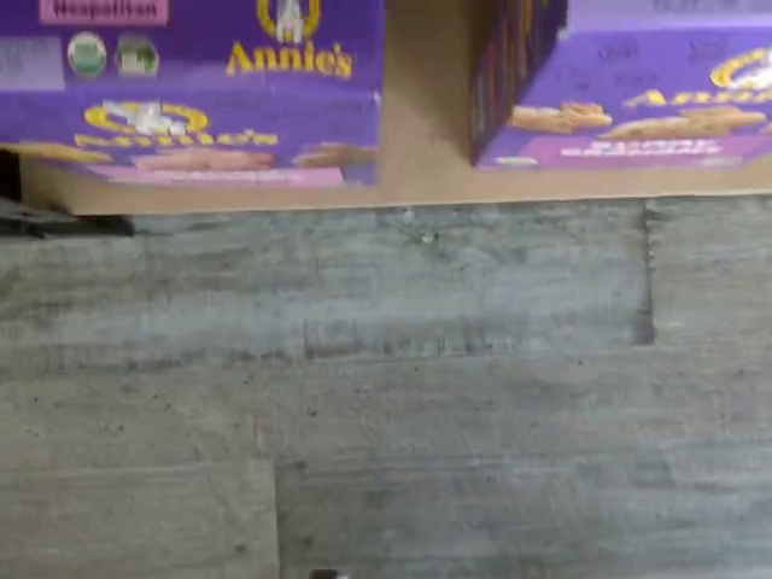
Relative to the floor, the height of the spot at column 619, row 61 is 24.6 centimetres.
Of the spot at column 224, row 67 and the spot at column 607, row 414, the spot at column 607, row 414 is lower.
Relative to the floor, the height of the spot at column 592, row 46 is 25.7 centimetres.
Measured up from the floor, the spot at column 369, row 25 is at 27.2 centimetres.
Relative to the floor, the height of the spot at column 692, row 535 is 0.0 centimetres.
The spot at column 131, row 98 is 26.3 centimetres above the floor.
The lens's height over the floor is 45.4 centimetres.
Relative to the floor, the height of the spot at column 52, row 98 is 26.5 centimetres.
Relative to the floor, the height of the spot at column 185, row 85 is 27.0 centimetres.
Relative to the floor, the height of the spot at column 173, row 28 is 27.4 centimetres.
